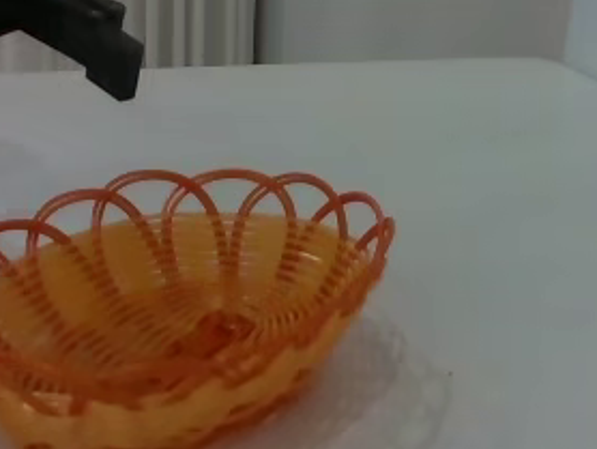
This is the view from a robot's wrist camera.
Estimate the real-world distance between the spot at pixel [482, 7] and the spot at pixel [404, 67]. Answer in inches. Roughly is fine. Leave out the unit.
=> 23
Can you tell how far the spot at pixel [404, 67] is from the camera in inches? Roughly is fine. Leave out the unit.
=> 33
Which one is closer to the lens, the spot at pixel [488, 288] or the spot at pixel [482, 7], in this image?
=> spot at pixel [488, 288]
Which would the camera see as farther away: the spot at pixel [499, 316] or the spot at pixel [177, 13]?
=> spot at pixel [177, 13]
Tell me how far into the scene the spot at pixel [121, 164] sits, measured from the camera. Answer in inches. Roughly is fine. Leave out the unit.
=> 24
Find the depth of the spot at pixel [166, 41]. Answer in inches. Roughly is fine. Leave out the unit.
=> 83
